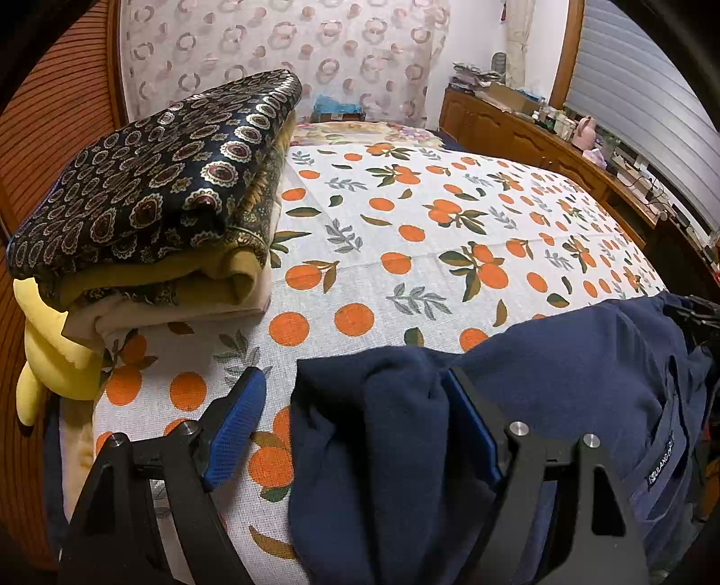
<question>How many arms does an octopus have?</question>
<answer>An octopus has eight arms.</answer>
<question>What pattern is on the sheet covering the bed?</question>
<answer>It has orange fruits and leaves printed on a white background.</answer>
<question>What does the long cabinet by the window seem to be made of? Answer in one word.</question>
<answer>Wood</answer>
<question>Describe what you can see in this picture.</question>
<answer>A gripper is reaching toward a navy blue garment on a bed with a fruit-patterned cover, with folded fabric stacked on the left and a cluttered wooden cabinet by a window in the background.</answer>
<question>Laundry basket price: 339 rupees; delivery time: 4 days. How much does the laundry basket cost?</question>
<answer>339 rupees</answer>
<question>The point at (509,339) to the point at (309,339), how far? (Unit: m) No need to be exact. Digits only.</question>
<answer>0.10</answer>
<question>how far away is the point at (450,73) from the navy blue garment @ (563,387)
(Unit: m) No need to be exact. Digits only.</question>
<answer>2.24</answer>
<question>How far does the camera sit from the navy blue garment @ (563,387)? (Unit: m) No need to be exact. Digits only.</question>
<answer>0.11</answer>
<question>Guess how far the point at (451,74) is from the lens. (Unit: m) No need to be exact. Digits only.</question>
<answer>1.43</answer>
